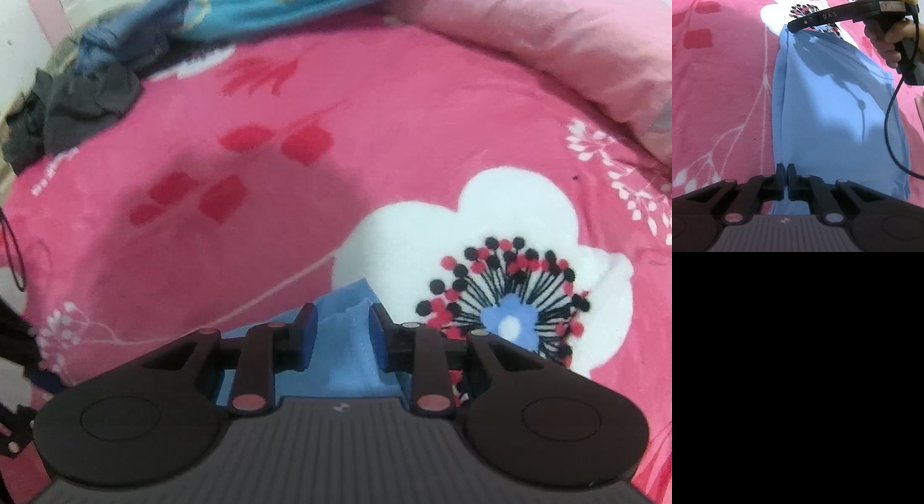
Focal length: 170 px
From the viewpoint of this photo, the light blue garment at pixel (840, 117) is 21.2 cm away.
The pink fleece blanket at pixel (696, 113) sits 15.1 cm from the camera.
Point (860, 139) is at a depth of 21.8 cm.
Of point (827, 126) and point (893, 139), the one nearer the lens is point (827, 126).
Point (682, 138) has a depth from the camera of 13.7 cm.
